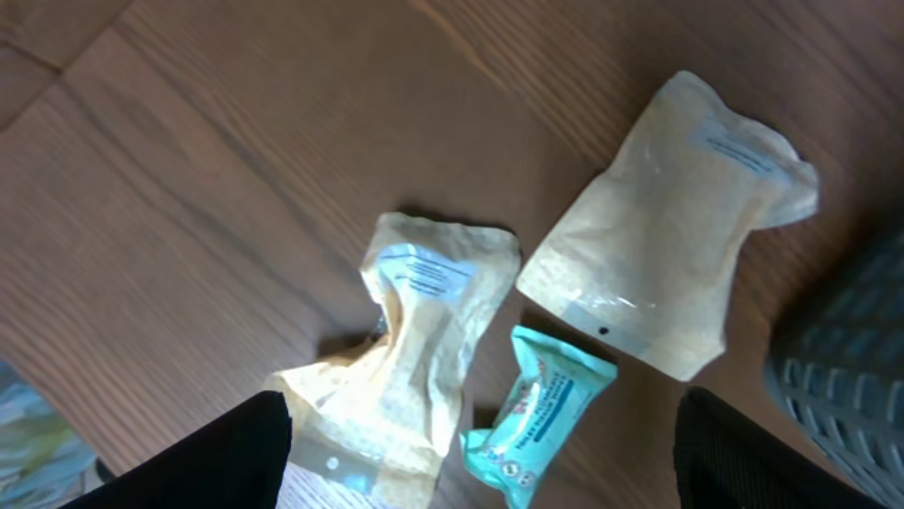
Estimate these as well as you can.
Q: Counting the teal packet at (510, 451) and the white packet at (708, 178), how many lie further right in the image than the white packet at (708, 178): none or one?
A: none
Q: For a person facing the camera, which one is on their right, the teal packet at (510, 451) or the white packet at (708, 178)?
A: the teal packet
